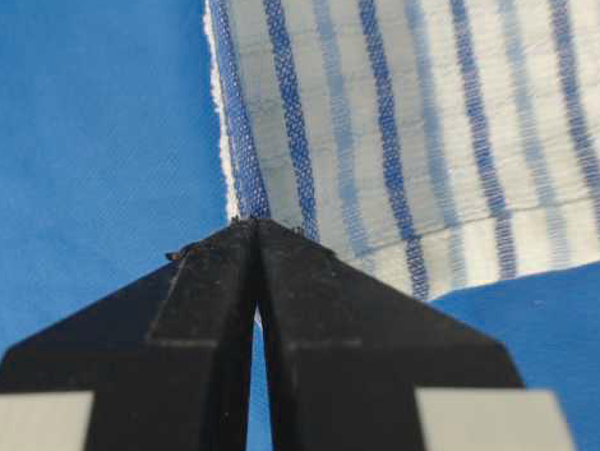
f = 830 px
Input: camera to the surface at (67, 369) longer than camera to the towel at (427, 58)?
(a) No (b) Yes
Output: a
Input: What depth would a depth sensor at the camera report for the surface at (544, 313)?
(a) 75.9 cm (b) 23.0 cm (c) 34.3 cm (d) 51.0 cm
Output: b
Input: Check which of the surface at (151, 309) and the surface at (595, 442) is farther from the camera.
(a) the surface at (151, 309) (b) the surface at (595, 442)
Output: b
